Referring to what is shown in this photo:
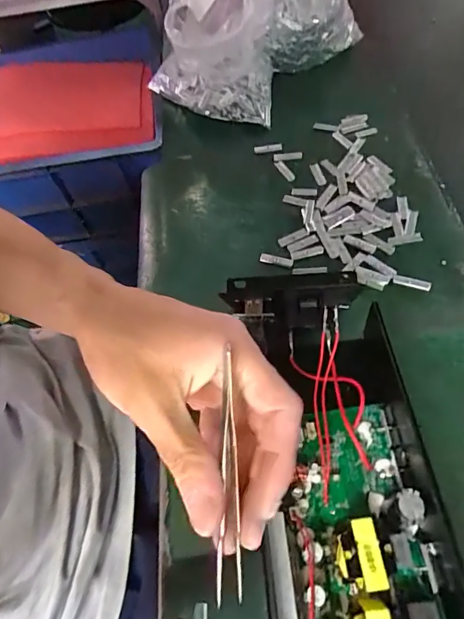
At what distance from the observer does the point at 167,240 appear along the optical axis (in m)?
0.432

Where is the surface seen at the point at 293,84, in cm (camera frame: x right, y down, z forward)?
(8.3, -30.5, 55.3)

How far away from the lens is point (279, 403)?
19.7cm

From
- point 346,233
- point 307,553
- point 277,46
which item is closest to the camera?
point 307,553

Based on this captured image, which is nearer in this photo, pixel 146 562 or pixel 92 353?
pixel 92 353

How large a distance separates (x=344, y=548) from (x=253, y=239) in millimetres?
258

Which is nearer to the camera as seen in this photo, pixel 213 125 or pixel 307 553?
pixel 307 553

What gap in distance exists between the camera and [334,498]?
284 mm

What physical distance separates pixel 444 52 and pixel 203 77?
0.789 meters

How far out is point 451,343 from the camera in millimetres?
330

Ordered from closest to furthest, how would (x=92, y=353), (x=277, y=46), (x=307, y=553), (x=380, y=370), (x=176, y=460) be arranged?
(x=176, y=460) → (x=92, y=353) → (x=307, y=553) → (x=380, y=370) → (x=277, y=46)

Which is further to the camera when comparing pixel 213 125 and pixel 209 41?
pixel 213 125

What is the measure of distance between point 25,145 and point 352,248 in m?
0.634

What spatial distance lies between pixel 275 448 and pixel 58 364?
1.023 ft

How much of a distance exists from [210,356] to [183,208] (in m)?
0.258

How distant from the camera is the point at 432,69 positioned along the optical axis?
3.293ft

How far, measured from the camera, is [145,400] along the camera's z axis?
0.649 ft

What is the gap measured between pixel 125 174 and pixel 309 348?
48.9cm

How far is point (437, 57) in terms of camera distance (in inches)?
37.81

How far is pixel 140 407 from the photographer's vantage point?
20.0 centimetres

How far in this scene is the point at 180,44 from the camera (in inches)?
15.09

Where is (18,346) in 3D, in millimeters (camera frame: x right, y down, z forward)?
(-208, 36, 427)

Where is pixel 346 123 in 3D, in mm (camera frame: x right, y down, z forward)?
(129, -210, 462)
